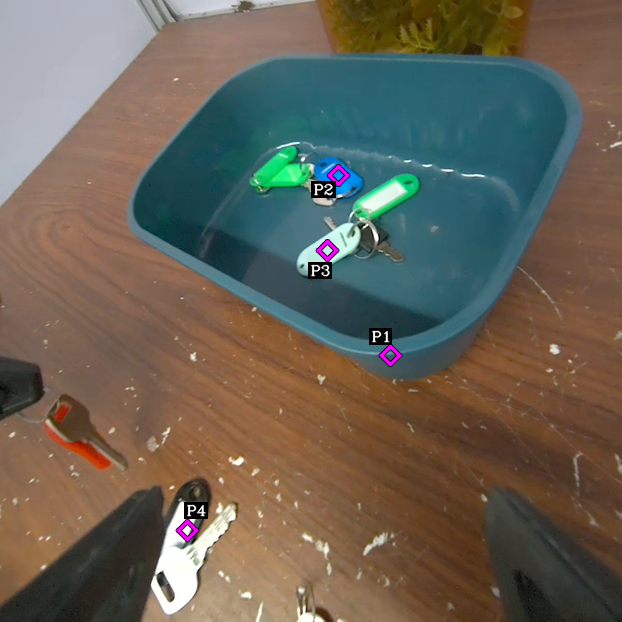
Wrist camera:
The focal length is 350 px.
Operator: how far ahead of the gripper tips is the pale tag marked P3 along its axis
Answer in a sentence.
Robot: I'd say 17.2 centimetres.
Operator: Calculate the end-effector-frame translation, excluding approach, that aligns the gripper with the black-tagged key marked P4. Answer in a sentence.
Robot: You'd go 6.7 centimetres left and 9.9 centimetres down.
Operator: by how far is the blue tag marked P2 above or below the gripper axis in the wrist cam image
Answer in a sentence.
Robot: Moving 5.5 centimetres up aligns it.
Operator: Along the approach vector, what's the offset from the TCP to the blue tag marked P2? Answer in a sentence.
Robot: That'd be 22.3 centimetres.
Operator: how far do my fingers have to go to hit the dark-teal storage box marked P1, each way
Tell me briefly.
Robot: Looks like 3.1 centimetres right, 1.4 centimetres up and 5.1 centimetres forward.
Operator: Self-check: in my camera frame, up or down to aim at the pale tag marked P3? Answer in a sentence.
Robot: Go up to aim at the pale tag marked P3.
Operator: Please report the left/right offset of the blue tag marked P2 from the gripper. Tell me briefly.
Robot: Around 2.2 centimetres right.
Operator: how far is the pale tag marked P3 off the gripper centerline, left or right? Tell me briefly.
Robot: Close to 1.2 centimetres right.
